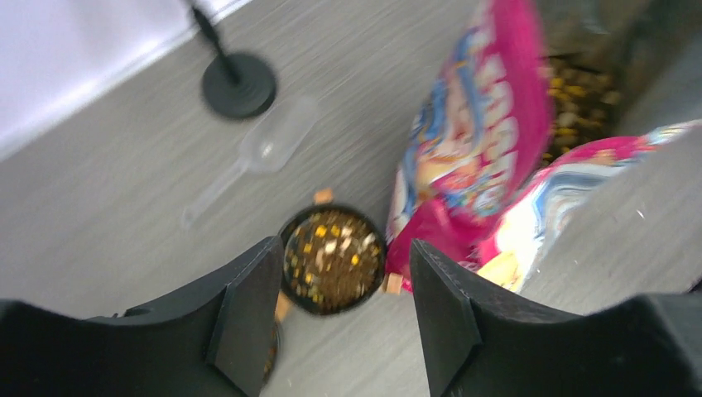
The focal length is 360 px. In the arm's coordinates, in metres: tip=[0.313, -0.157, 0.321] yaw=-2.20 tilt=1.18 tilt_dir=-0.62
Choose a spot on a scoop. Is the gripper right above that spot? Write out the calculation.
Scoop: pixel (271, 141)
Spot straight below the gripper: (354, 287)
Gap right in the picture ≈ -0.114 m
Gap up in the picture ≈ 0.201 m
Picture right, in the arm's axes = (cos(yaw), sin(yaw)) = (cos(-2.20), sin(-2.20)) = (-0.589, -0.808)
Picture up, in the arm's axes = (-sin(yaw), cos(yaw)) = (0.808, -0.589)
Move = gap right × picture right + gap up × picture up = -0.114 × (-0.589, -0.808) + 0.201 × (0.808, -0.589) = (0.230, -0.026) m
Goal = tip + move = (0.313, -0.157) + (0.230, -0.026) = (0.543, -0.183) m
Distance to move = √(0.230² + (-0.026)²) = 0.231 m
Lined up (within 0.02 m)? 0.231 ≥ 0.02, so no
